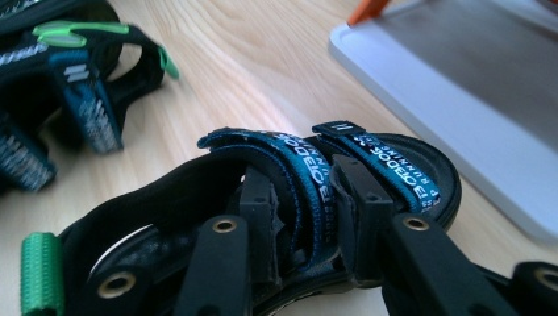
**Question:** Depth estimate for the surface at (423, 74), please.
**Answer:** 0.248 m, roughly.

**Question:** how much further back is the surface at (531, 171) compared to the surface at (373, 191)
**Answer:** Close to 0.114 m.

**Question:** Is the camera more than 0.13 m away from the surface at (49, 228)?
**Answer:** Yes

